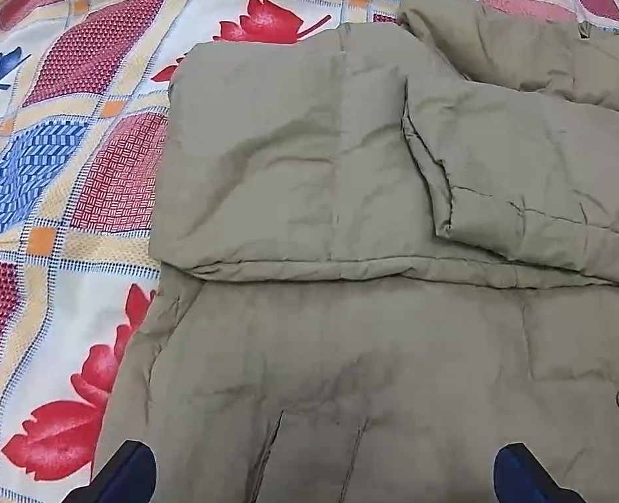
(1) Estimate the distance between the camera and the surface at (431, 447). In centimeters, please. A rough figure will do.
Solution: Approx. 15 cm.
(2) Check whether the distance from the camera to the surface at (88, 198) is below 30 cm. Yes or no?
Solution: Yes.
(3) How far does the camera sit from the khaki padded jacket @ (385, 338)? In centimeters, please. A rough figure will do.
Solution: Approx. 18 cm.
